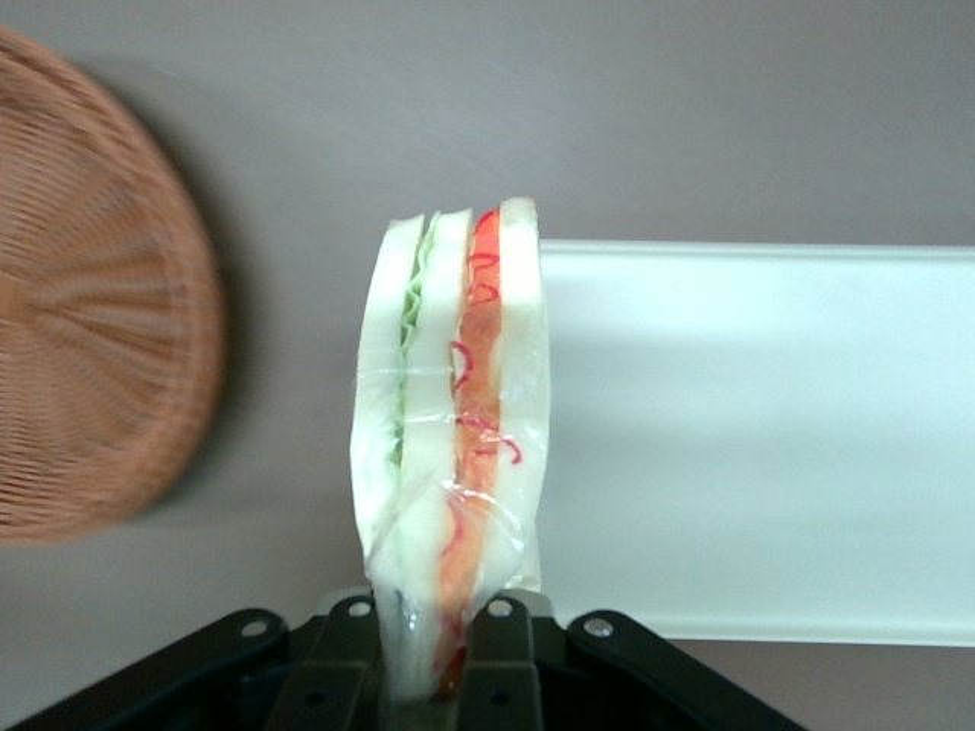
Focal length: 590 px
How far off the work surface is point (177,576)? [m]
0.000
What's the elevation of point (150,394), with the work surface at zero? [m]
0.017
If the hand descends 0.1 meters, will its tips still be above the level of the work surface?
Yes.
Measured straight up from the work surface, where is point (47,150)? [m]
0.015
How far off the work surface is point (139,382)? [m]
0.015
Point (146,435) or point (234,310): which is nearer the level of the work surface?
point (234,310)
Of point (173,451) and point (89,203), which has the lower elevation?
point (89,203)
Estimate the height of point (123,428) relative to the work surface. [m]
0.018
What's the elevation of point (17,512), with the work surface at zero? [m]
0.041
